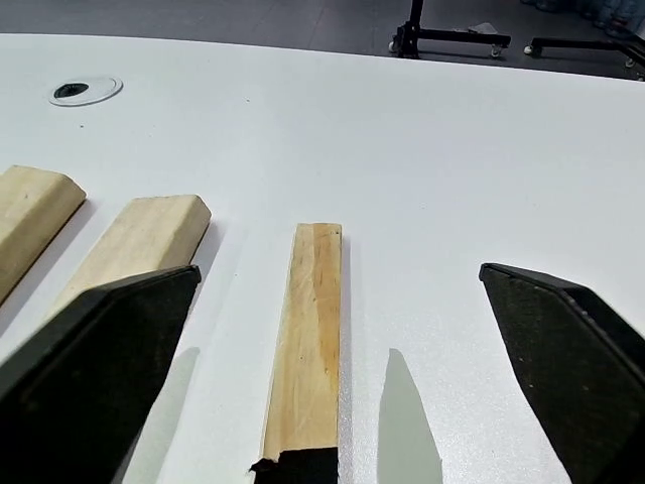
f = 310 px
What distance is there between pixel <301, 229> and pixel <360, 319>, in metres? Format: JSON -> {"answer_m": 0.053}
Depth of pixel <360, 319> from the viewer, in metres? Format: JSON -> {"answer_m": 0.145}
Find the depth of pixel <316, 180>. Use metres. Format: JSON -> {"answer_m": 0.205}
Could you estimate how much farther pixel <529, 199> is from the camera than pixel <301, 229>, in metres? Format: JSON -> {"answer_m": 0.047}
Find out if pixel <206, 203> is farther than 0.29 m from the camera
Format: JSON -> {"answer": false}
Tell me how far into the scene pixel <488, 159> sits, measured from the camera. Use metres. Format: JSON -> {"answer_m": 0.226}
